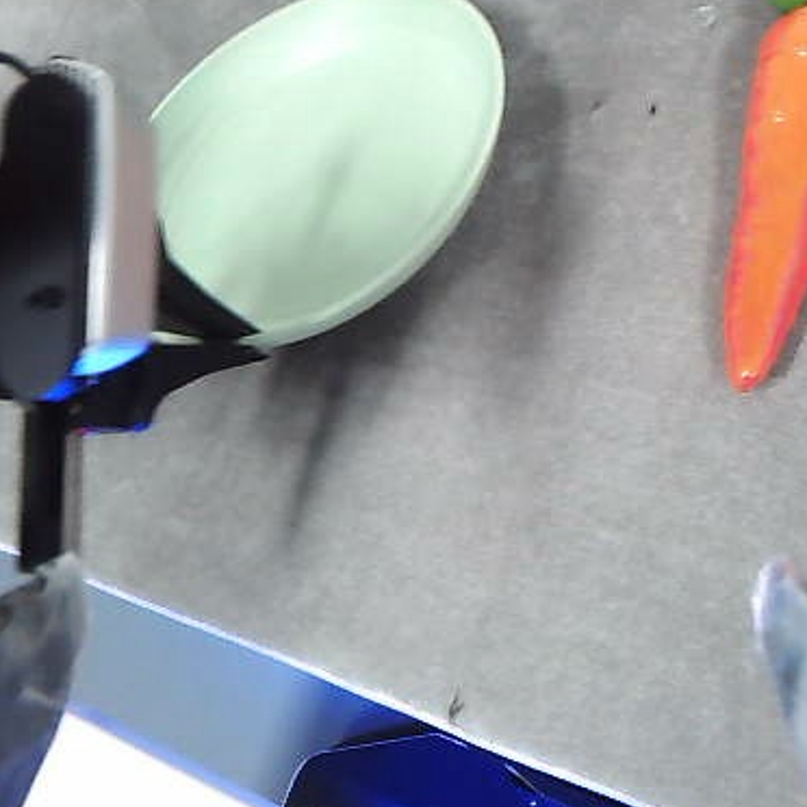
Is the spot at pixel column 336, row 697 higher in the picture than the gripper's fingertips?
no
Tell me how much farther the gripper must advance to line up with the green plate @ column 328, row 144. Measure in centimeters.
35.7 cm
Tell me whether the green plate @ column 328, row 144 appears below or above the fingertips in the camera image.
above
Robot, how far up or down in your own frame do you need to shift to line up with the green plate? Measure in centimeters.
1.9 cm up
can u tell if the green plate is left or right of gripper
left
